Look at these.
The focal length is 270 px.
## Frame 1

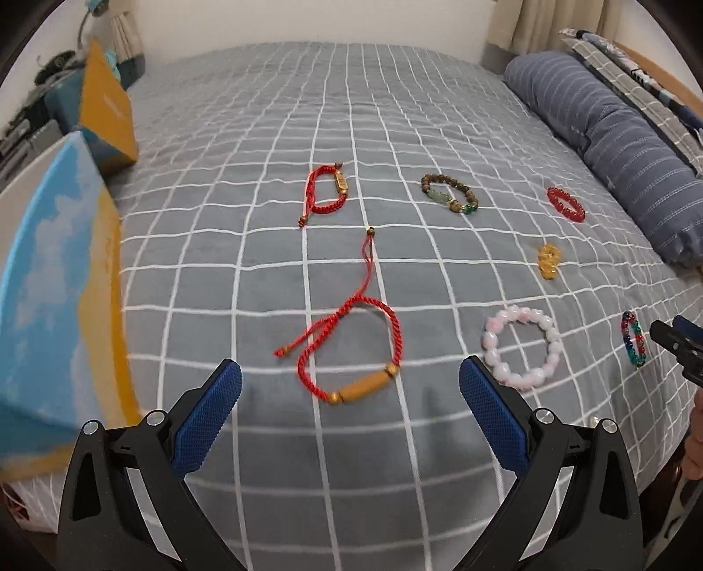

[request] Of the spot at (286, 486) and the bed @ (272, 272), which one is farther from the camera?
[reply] bed @ (272, 272)
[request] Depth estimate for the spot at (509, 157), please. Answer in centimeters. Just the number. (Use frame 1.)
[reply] 36.4
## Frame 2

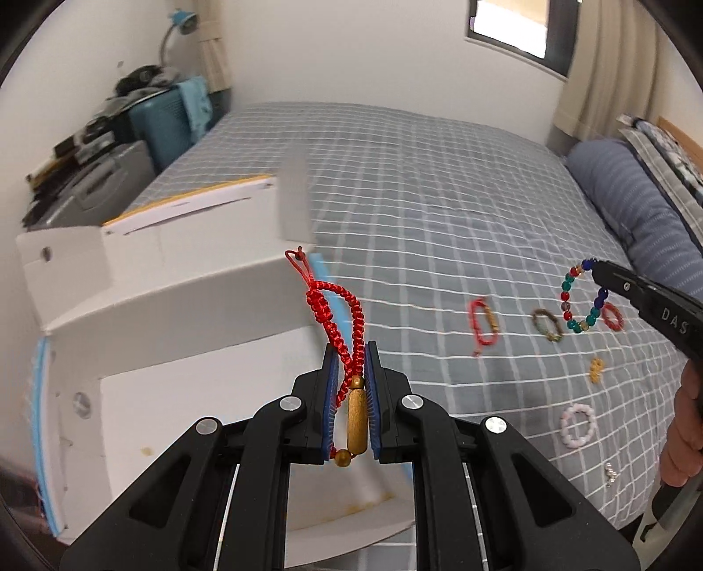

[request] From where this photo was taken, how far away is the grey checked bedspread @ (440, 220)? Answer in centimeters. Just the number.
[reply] 51.8
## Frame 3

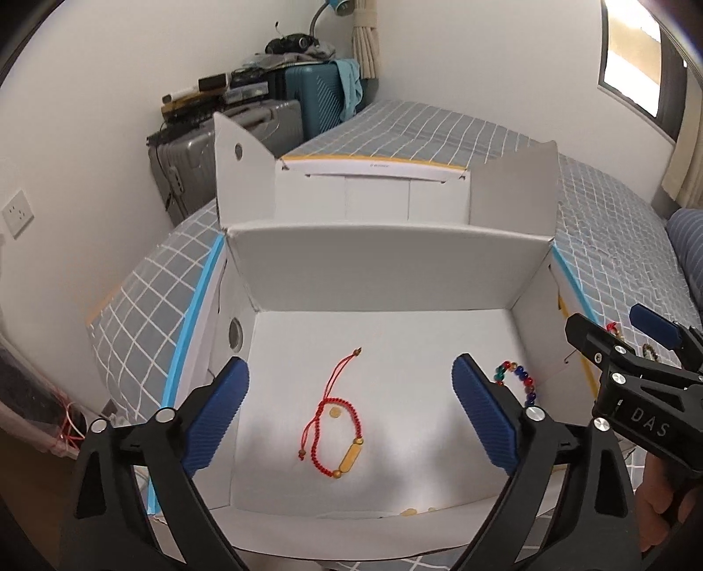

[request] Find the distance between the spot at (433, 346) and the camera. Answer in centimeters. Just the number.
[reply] 28.4
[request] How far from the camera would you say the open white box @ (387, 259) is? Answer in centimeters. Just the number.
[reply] 25.2
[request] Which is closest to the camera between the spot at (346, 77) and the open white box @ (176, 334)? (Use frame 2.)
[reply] open white box @ (176, 334)
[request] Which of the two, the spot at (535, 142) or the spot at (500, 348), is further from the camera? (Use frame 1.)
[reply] spot at (535, 142)
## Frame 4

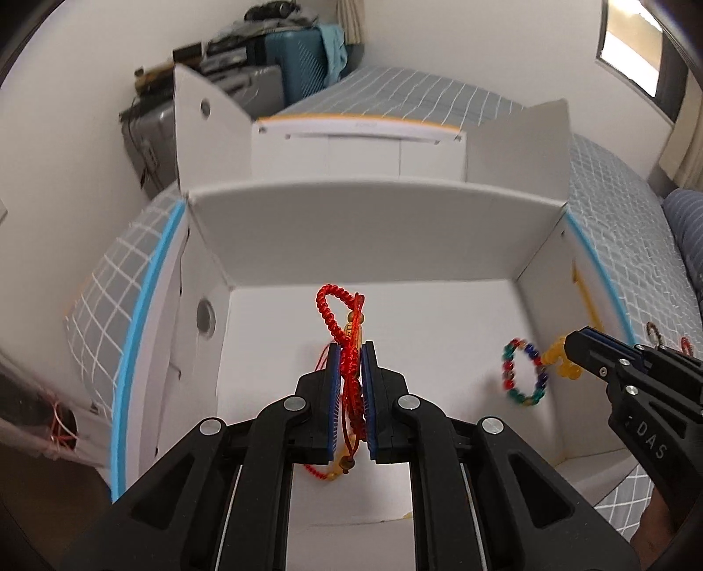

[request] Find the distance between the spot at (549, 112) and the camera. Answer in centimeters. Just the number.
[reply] 18.4
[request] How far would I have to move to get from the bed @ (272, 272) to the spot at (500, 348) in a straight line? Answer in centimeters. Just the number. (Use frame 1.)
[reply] 17.0
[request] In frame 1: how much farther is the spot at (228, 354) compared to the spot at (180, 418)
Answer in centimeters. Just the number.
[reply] 8.5
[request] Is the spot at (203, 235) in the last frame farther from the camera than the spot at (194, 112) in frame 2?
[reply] No.
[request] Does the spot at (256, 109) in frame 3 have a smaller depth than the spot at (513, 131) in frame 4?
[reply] No.
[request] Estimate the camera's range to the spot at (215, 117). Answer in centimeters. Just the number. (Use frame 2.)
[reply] 87.4
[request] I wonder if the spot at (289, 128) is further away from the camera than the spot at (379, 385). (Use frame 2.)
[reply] Yes.
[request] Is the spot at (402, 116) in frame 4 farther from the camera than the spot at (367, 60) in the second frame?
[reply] No.
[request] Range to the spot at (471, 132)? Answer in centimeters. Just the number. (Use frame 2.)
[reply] 83.9
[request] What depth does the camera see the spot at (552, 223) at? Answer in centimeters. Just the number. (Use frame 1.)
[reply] 25.5
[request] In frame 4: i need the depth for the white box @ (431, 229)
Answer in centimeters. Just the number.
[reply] 21.6
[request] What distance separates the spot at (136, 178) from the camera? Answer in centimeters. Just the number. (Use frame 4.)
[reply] 56.3
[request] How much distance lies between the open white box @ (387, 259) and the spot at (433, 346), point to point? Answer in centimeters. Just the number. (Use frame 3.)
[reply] 11.2
